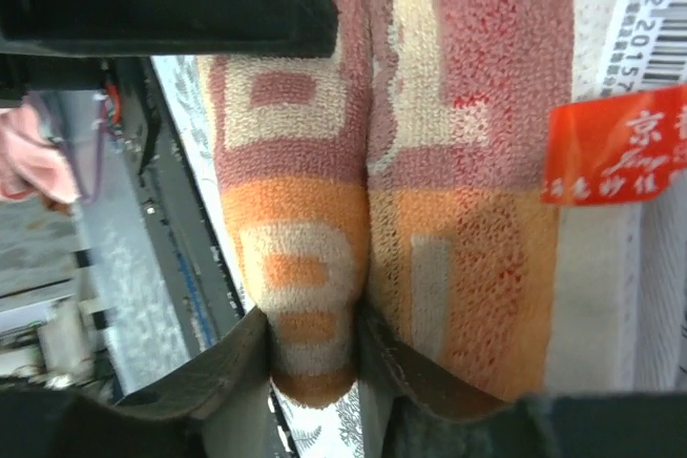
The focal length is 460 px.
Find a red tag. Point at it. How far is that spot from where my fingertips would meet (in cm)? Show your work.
Where the fingertips would meet: at (314, 310), depth: about 14.9 cm
Red tag: at (626, 139), depth: about 7.5 cm
Ahead = object depth - fingertip depth = 7.5 - 14.9 = -7.4 cm
Right of the fingertips: about 5.2 cm
Down from the fingertips: about -3.7 cm
Distance = sqrt(ahead^2 + right^2 + down^2) = sqrt((-7.4)^2 + 5.2^2 + (-3.7)^2) = 9.8 cm
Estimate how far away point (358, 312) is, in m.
0.132
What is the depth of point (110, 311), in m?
0.678
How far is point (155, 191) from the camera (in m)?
0.345
